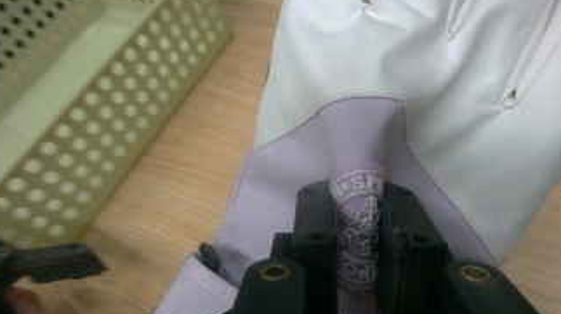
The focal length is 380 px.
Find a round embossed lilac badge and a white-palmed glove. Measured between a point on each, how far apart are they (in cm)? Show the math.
Round embossed lilac badge: at (355, 184), depth ≈ 9.1 cm
White-palmed glove: at (436, 87), depth ≈ 9.4 cm
Offset in the image plane ≈ 3.2 cm
Depth offset = 9.4 − 9.1 = 0.3 cm
Straight-line distance = √(offset in the image plane² + depth offset²) = √(3.2² + 0.3²) = 3.2 cm
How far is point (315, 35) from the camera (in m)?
0.101
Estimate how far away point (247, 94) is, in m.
0.332
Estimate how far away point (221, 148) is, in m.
0.311
